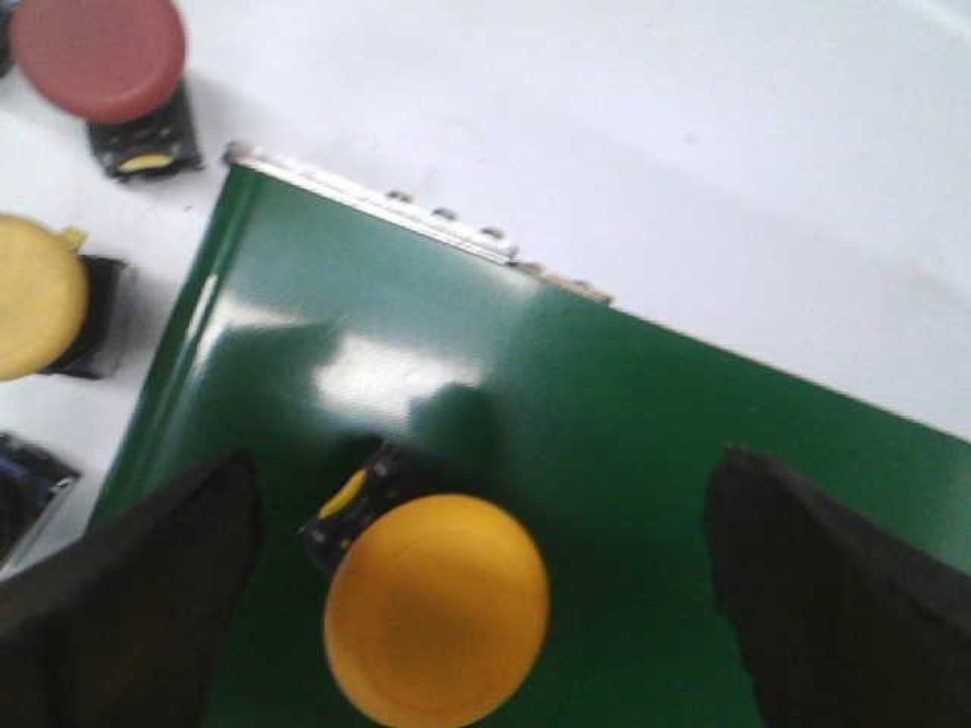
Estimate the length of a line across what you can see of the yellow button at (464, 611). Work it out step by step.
Physical size ≈ 4.2 cm
Edge pixels: (325, 611), (548, 611)
Size in the image = 548 − 325 = 223 px
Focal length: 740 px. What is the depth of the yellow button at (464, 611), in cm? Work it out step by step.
Depth = focal length × physical size ÷ size in the image = 740 × 4.2 ÷ 223 = 13.9 cm
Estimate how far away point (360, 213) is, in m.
0.20
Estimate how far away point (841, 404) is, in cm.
22.9
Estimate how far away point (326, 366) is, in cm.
19.3
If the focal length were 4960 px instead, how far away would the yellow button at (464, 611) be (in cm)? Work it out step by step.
Depth = focal length × physical size ÷ size in the image = 4960 × 4.2 ÷ 223 = 93.4 cm
